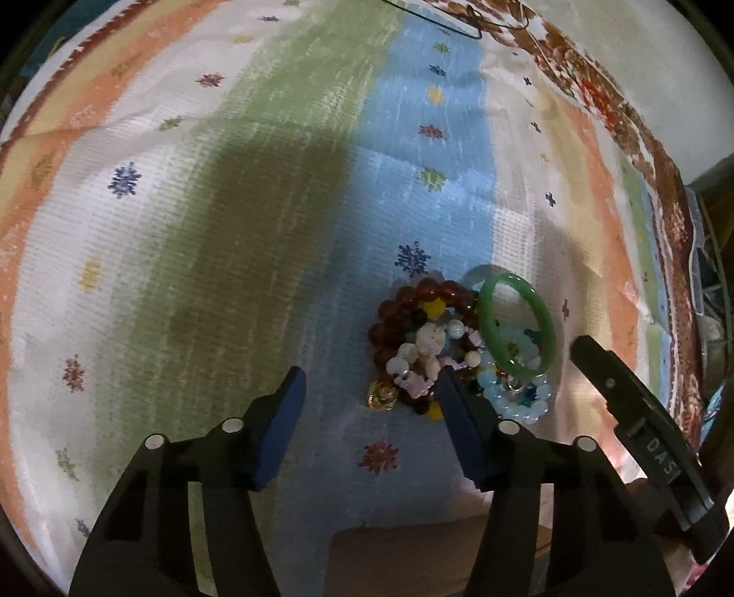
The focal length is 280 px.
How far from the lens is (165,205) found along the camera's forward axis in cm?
11.9

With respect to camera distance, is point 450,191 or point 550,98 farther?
point 550,98

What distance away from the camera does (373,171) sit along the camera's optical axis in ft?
0.534

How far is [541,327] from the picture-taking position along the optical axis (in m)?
0.179

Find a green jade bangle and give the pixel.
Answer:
(516, 329)

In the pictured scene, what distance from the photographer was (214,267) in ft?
0.413

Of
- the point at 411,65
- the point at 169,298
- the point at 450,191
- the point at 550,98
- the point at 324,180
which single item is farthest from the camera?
the point at 550,98

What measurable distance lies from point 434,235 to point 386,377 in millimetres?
91

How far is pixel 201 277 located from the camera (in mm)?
123

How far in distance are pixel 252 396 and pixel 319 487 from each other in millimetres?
60

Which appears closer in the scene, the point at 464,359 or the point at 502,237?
the point at 464,359

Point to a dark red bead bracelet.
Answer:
(413,312)

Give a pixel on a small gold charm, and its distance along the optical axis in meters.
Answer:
(383, 395), 0.144 meters

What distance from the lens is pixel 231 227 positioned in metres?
0.132

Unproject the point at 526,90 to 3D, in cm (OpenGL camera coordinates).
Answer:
(21.7, 29.9, -26.5)

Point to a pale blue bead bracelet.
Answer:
(523, 404)

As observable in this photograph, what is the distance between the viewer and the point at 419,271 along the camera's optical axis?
16.4cm

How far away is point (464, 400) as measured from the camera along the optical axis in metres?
0.089

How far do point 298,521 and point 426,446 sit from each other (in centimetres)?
8.6

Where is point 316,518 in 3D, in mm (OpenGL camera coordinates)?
(-30, -117, -119)

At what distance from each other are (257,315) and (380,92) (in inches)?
7.60
